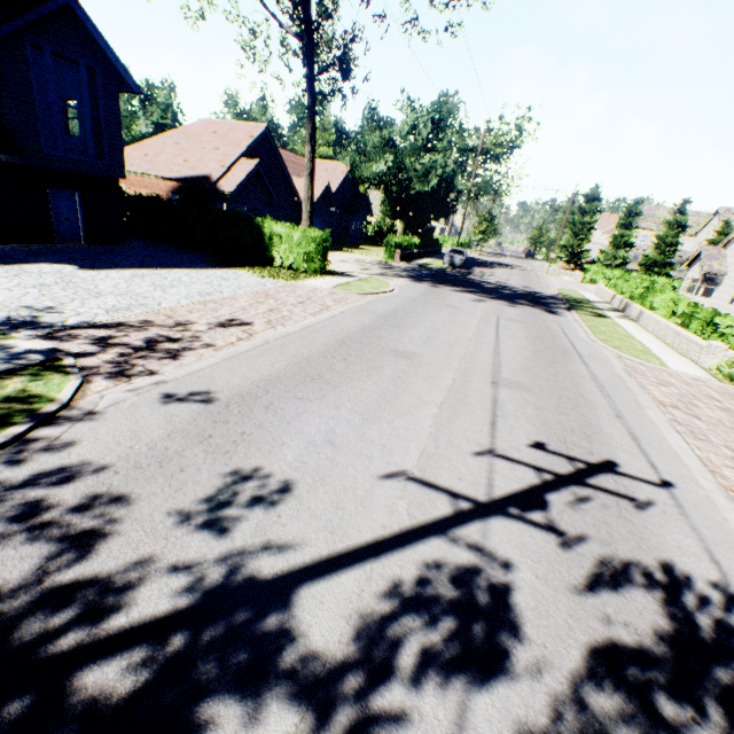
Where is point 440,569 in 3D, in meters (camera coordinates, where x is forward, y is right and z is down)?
(3.79, 0.76, 2.09)

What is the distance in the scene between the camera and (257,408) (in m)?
6.09

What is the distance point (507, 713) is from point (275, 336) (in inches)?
323

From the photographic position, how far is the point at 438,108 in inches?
1325

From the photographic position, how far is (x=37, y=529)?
3.53m

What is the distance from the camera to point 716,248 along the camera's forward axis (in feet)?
108

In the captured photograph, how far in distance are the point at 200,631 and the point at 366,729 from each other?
1.44 meters

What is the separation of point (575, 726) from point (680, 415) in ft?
27.6

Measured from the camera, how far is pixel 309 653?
290 centimetres

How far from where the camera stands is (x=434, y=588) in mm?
3572

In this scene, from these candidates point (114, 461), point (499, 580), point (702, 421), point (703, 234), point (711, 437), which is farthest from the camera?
point (703, 234)

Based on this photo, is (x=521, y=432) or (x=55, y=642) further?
(x=521, y=432)

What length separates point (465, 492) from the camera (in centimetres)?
496

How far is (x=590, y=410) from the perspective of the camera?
8.20 metres

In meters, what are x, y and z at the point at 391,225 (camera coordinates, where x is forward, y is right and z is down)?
(45.84, 3.08, -17.69)

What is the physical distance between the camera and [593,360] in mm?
11961

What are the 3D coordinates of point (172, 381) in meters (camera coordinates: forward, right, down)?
(6.50, -3.44, 0.25)

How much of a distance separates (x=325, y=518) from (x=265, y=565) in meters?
0.83

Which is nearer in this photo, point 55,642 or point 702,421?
point 55,642

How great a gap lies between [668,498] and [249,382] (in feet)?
23.2

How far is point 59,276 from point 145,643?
12.7m

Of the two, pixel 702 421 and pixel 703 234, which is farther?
pixel 703 234

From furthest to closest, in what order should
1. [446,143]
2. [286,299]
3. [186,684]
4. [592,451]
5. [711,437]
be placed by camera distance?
1. [446,143]
2. [286,299]
3. [711,437]
4. [592,451]
5. [186,684]
